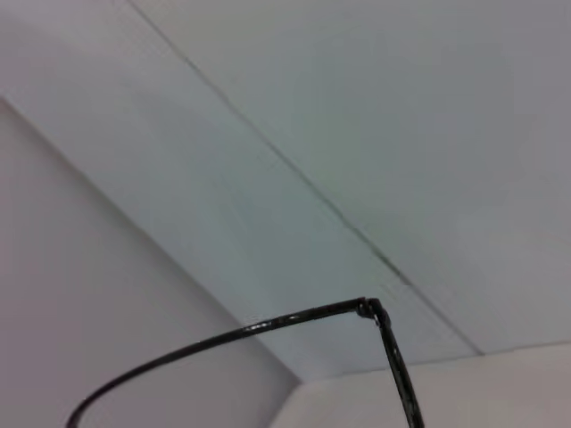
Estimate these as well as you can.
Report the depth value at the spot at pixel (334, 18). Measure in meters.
About 0.396 meters.
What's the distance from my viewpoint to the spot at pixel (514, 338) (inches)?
About 20.5 inches.
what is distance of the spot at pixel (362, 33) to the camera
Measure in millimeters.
About 390 millimeters.
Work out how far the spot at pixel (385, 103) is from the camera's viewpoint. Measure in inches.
About 16.5 inches.
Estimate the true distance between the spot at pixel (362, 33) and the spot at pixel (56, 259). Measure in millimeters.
About 542 millimeters.
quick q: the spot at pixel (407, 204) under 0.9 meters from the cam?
Yes.
